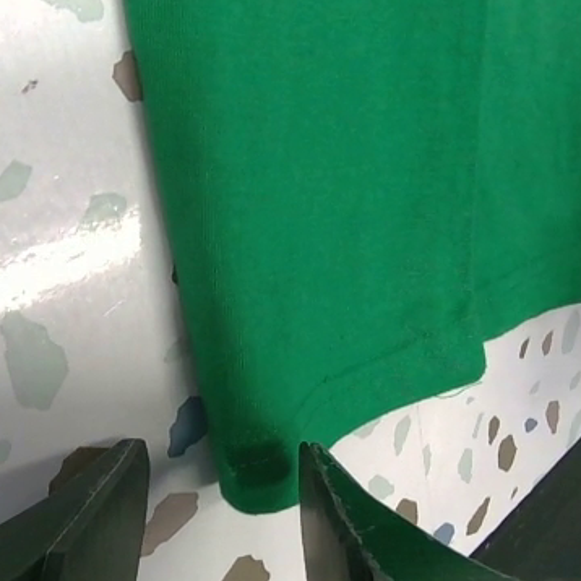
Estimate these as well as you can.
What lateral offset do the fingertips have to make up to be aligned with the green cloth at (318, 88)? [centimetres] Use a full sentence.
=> The side-to-side move that centers the gripper on the green cloth at (318, 88) is 2.5 cm right.
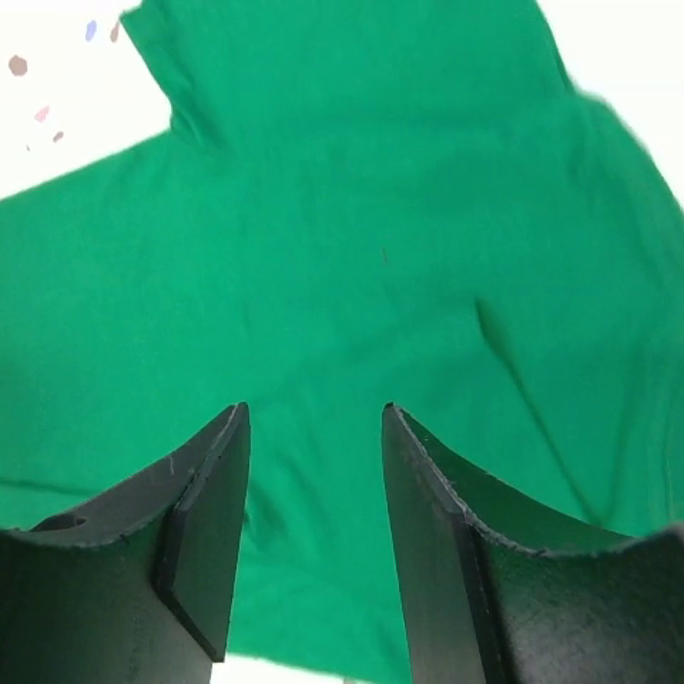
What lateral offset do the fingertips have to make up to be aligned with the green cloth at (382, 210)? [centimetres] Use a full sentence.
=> The side-to-side move that centers the gripper on the green cloth at (382, 210) is 3.2 cm right.
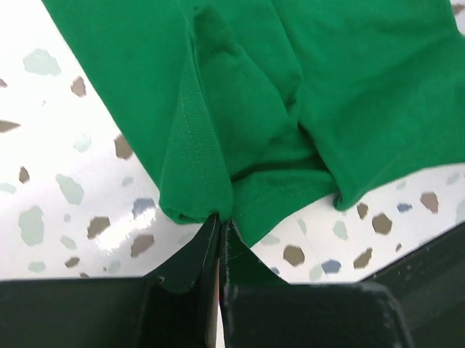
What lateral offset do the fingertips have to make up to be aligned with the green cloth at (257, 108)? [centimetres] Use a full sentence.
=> The side-to-side move that centers the gripper on the green cloth at (257, 108) is 2.0 cm right.
